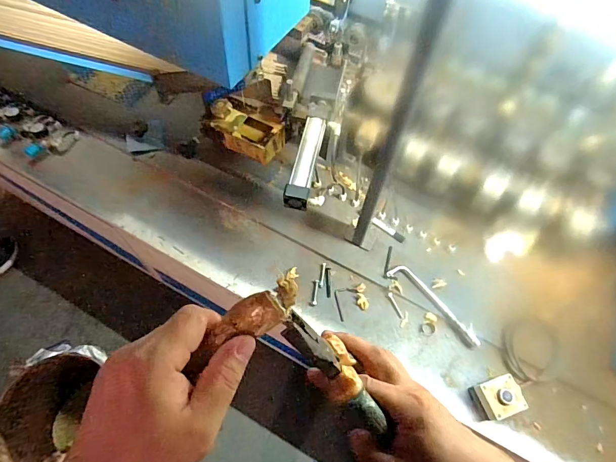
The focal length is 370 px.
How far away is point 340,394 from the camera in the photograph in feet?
0.95

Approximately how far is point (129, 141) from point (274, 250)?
548 millimetres

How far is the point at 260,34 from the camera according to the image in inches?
25.45

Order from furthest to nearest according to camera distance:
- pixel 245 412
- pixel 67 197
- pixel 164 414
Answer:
pixel 245 412 → pixel 67 197 → pixel 164 414

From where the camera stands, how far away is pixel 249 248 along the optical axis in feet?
3.28

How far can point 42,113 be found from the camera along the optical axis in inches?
44.52

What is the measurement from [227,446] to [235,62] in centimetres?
115.7

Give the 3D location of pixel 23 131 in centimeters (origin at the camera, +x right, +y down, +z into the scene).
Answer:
(-81.8, -28.5, 107.4)

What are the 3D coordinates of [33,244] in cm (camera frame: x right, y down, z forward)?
(-113.4, 5.7, 154.5)

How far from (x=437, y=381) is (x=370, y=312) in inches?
8.19

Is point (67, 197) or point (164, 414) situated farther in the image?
point (67, 197)

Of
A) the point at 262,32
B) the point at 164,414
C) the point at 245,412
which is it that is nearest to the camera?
the point at 164,414

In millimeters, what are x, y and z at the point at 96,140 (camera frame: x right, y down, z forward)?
(-628, -270, 1110)

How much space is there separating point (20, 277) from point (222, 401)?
5.312 feet

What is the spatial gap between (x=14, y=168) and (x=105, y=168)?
27.3cm

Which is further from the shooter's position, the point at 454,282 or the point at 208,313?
the point at 454,282

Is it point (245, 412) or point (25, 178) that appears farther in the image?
point (245, 412)

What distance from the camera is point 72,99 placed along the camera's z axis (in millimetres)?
1172

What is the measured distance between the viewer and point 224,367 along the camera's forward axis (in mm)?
248

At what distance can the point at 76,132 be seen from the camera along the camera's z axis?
1116 millimetres

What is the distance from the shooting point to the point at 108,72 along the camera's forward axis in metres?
1.16

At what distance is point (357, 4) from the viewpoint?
0.89 m

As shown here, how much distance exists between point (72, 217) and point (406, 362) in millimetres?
1042
